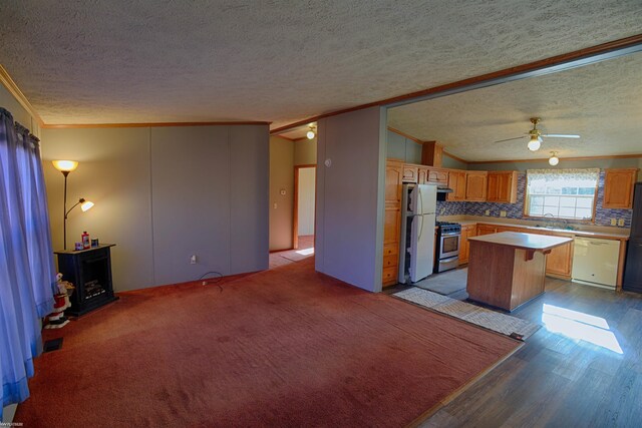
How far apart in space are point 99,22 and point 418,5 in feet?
6.16

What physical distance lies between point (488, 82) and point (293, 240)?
5567 millimetres

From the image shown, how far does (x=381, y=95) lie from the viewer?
12.3 ft

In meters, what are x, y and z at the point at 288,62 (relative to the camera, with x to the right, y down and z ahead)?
(-0.28, -1.29, 2.53)

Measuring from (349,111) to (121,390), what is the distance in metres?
4.21

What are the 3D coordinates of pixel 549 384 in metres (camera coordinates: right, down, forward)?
(1.83, 1.37, 2.39)

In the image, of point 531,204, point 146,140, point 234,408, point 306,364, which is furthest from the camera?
point 531,204

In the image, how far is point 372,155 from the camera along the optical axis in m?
4.28

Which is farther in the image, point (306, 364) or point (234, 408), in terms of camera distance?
point (306, 364)

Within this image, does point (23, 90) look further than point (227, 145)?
No

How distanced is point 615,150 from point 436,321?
15.1 feet

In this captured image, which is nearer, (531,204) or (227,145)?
(227,145)

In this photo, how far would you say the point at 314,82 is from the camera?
312 cm

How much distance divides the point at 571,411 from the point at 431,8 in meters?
2.87

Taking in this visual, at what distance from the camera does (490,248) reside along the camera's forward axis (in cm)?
403

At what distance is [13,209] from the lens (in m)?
2.20

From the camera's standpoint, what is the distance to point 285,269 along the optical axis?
18.6ft

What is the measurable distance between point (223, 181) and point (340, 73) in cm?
293

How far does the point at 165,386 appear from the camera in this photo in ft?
7.56

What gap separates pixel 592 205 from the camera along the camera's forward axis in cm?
555

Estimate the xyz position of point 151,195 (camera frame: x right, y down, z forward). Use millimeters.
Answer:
(-2583, -276, 4555)

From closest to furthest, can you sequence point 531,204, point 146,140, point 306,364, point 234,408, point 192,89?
1. point 234,408
2. point 306,364
3. point 192,89
4. point 146,140
5. point 531,204

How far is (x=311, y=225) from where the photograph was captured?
984cm
